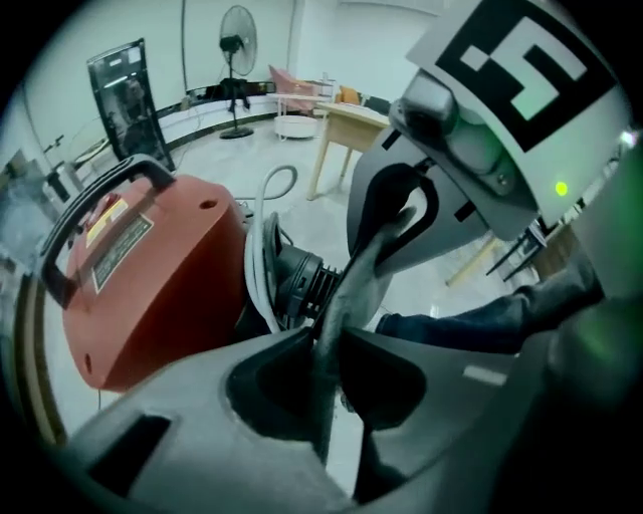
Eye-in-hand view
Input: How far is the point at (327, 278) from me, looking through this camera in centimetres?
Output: 11.9
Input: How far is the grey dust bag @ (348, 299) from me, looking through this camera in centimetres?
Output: 10.7
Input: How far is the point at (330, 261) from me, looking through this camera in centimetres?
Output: 61.0
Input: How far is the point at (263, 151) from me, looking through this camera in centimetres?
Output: 114.5
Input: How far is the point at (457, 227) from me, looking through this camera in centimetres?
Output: 7.3
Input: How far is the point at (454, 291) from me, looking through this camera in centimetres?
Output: 61.9
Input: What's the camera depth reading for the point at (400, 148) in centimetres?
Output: 8.4
